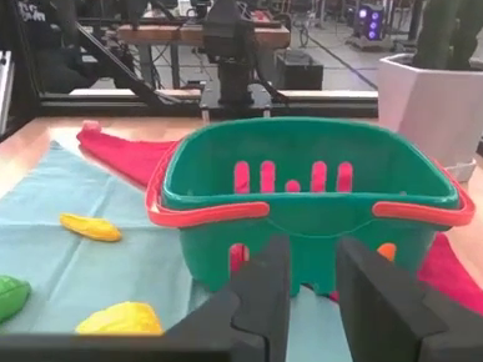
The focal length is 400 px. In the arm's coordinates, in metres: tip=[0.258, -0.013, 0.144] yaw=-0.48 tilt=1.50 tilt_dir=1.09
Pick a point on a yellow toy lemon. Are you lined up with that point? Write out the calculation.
Yellow toy lemon: pixel (129, 318)
Going straight down, the gripper lands: below the image
Error right in the image ~ -0.091 m
Error up in the image ~ 0.095 m
Image right, in the arm's axes = (cos(yaw), sin(yaw)) = (cos(-0.48), sin(-0.48)) = (0.887, -0.462)
Image up, in the arm's axes = (-sin(yaw), cos(yaw)) = (0.462, 0.887)
Move = error right * image right + error up * image up = -0.091 * (0.887, -0.462) + 0.095 * (0.462, 0.887) = (-0.037, 0.126) m
Goal = tip + move = (0.258, -0.013) + (-0.037, 0.126) = (0.221, 0.113) m
Distance to move = sqrt((-0.037)**2 + 0.126**2) = 0.131 m
Lined up (within 0.02 m)? 0.131 >= 0.02, so no
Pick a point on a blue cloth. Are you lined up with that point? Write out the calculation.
Blue cloth: pixel (87, 275)
Going straight down, the gripper lands: below the image
Error right in the image ~ -0.159 m
Error up in the image ~ 0.186 m
Image right, in the arm's axes = (cos(yaw), sin(yaw)) = (cos(-0.48), sin(-0.48)) = (0.887, -0.462)
Image up, in the arm's axes = (-sin(yaw), cos(yaw)) = (0.462, 0.887)
Move = error right * image right + error up * image up = -0.159 * (0.887, -0.462) + 0.186 * (0.462, 0.887) = (-0.055, 0.238) m
Goal = tip + move = (0.258, -0.013) + (-0.055, 0.238) = (0.203, 0.225) m
Distance to move = sqrt((-0.055)**2 + 0.238**2) = 0.244 m
Lined up (within 0.02 m)? 0.244 >= 0.02, so no
